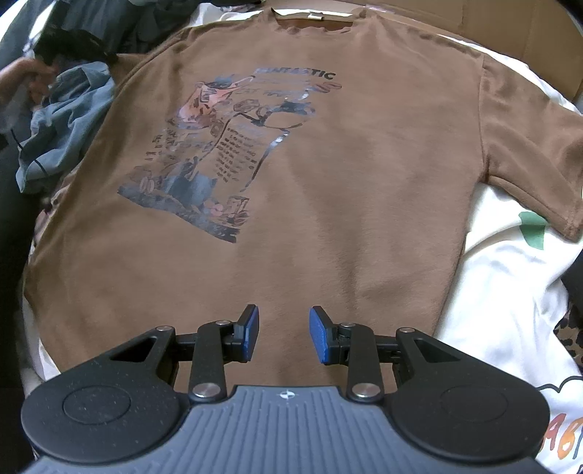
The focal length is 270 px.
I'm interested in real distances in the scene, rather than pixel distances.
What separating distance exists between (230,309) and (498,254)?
227 mm

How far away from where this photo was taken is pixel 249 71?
12.53 inches

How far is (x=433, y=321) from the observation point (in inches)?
6.82

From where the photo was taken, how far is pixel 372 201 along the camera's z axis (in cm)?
21.4

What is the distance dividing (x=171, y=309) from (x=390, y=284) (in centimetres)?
18.8

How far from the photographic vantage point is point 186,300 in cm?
22.7

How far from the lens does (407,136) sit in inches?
8.86

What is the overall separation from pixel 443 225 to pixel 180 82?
1.375 ft

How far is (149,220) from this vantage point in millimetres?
271

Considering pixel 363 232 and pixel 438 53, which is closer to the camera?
pixel 363 232

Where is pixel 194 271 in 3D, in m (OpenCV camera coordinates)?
(-0.087, 0.020, 0.235)

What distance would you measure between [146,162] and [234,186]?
5.97 inches

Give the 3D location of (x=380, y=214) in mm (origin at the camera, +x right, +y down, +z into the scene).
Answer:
(71, -27, 209)

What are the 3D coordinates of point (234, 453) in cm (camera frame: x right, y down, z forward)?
(-1.0, 3.7, 3.9)

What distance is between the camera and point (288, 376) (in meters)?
0.187

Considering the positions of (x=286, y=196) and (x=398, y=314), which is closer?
(x=398, y=314)

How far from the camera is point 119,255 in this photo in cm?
26.5

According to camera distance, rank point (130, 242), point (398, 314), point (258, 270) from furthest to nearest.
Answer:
1. point (130, 242)
2. point (258, 270)
3. point (398, 314)

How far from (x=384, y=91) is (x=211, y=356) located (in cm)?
29.9

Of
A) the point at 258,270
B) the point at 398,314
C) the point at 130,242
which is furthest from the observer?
the point at 130,242

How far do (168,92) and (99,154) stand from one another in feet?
0.492

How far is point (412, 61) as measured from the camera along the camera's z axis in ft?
0.849

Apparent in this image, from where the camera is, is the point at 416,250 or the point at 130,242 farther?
the point at 130,242
